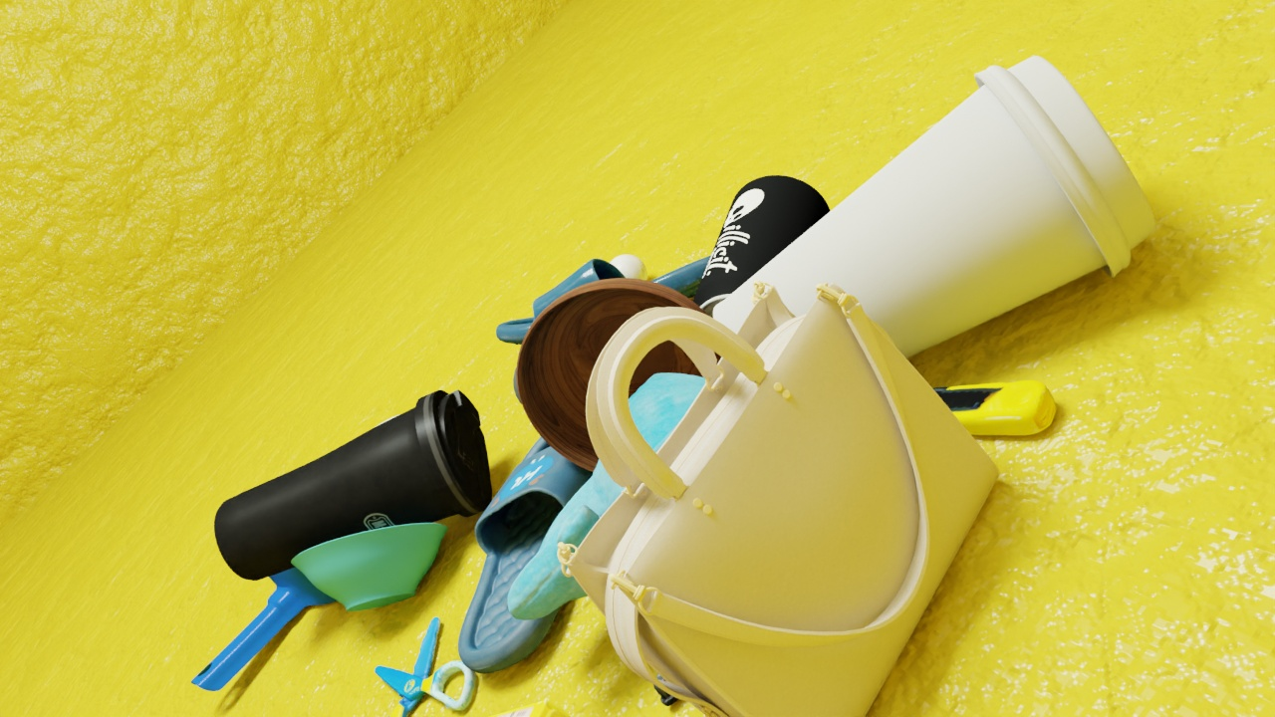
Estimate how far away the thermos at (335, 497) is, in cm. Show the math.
Edge pixels: (214, 526), (486, 443)
Real size across the line of sight ≈ 23.5 cm
Size in the image = √((486 - 214)² + (526 - 443)²) = 284 px
Focal length ≈ 910 px
Depth = focal length × real size / size in the image = 910 × 23.5 / 284 = 75.3 cm
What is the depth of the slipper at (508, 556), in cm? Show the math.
Edge pixels: (545, 441), (490, 672)
Real size across the line of sight ≈ 16.8 cm
Size in the image = √((545 - 490)² + (672 - 441)²) = 237 px
Depth = focal length × real size / size in the image = 910 × 16.8 / 237 = 64.5 cm
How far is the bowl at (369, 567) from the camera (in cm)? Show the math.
Edge pixels: (293, 566), (446, 526)
Real size across the line of sight ≈ 12.5 cm
Size in the image = √((446 - 293)² + (566 - 526)²) = 158 px
Depth = focal length × real size / size in the image = 910 × 12.5 / 158 = 72.0 cm
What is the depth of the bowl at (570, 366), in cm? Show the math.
Edge pixels: (541, 437), (691, 299)
Real size across the line of sight ≈ 14.0 cm
Size in the image = √((691 - 541)² + (437 - 299)²) = 204 px
Depth = focal length × real size / size in the image = 910 × 14.0 / 204 = 62.5 cm
